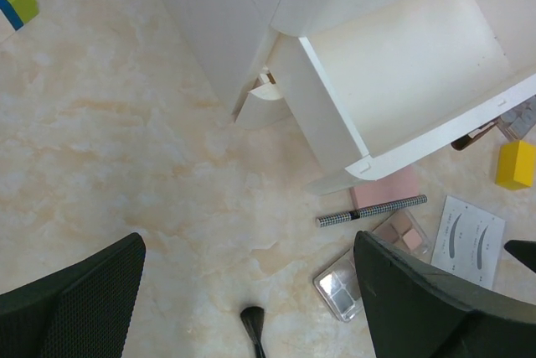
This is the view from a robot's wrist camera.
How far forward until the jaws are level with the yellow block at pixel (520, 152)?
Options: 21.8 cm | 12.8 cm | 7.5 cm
21.8 cm
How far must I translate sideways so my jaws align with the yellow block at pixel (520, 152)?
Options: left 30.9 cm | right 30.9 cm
right 30.9 cm
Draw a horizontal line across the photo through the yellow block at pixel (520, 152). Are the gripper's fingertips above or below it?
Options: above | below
below
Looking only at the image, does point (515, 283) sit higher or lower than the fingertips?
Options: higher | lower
lower
